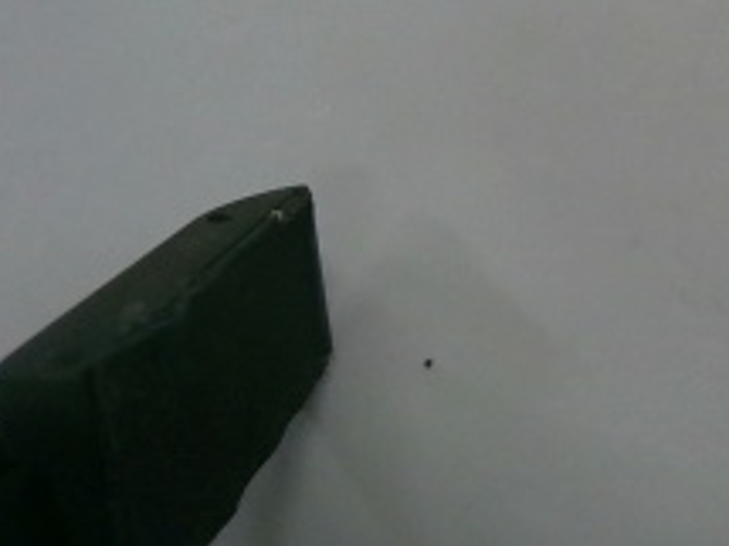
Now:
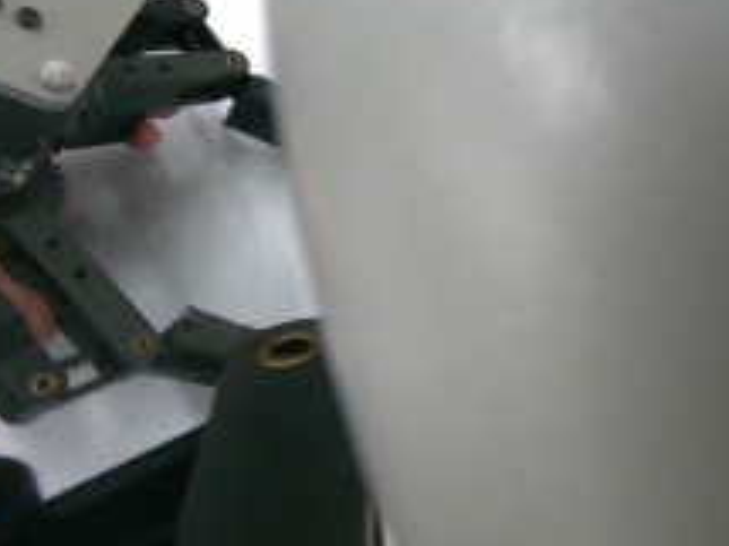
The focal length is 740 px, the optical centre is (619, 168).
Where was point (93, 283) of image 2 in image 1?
moved
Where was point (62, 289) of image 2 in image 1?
moved
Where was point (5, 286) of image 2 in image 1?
out of view
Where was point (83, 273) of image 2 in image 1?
moved
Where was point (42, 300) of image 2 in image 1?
out of view
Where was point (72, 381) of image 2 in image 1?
out of view
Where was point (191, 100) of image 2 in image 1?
out of view
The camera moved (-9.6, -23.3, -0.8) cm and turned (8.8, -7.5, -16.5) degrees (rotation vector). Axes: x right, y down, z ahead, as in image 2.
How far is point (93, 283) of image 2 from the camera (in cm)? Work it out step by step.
In image 1: it moved, so can't triangulate
Depth by eye ≈ 19.0 cm
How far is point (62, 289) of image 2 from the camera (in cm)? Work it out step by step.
In image 1: it moved, so can't triangulate
Depth by eye ≈ 18.6 cm
